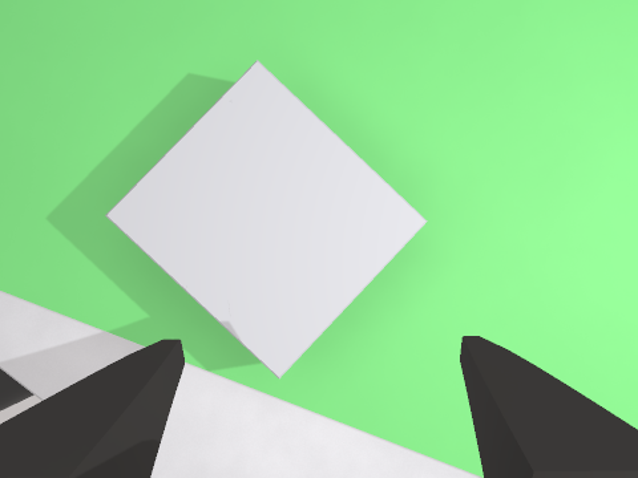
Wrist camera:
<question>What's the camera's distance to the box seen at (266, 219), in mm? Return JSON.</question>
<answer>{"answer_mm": 241}</answer>
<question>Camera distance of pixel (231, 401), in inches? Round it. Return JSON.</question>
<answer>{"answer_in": 11}</answer>
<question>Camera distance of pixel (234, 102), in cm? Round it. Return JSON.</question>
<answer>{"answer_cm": 24}</answer>
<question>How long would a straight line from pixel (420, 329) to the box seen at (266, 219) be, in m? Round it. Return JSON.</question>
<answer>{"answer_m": 0.11}</answer>
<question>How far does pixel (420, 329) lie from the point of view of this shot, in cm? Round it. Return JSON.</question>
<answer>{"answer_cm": 28}</answer>
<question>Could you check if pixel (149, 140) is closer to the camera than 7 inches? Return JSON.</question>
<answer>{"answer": false}</answer>
